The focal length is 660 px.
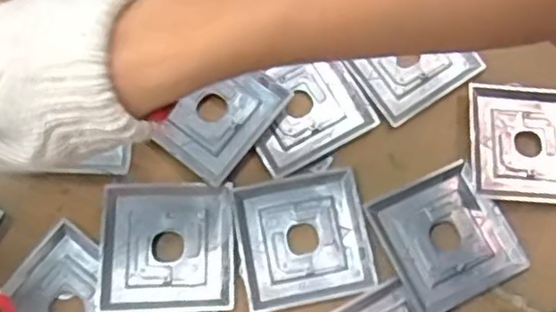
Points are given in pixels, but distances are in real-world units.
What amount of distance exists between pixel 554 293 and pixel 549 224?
4.9cm

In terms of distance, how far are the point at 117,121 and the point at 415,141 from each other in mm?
250

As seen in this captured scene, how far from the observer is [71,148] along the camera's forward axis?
0.330 metres

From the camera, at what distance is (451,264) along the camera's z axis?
453mm

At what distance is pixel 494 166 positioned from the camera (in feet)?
1.552

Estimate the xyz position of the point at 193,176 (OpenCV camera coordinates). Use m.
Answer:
(-0.060, 0.015, 0.481)

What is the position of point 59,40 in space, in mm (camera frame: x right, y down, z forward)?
(-103, -55, 319)

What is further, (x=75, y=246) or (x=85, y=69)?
(x=75, y=246)

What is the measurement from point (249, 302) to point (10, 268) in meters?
0.172

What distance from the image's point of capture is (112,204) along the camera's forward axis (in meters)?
0.475

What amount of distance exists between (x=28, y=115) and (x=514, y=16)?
235 millimetres

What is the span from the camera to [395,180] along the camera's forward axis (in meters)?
0.488

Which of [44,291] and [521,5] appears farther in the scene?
[44,291]

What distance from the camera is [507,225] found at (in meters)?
0.463

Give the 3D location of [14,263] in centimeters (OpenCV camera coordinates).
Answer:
(-18.6, 7.6, 48.4)

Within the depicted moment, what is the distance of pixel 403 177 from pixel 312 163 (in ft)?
0.227

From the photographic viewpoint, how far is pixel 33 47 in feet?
1.054

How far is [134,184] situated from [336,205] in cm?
14.4

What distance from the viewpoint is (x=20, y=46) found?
12.77 inches

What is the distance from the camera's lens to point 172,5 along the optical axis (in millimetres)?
316

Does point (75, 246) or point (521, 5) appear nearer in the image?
point (521, 5)
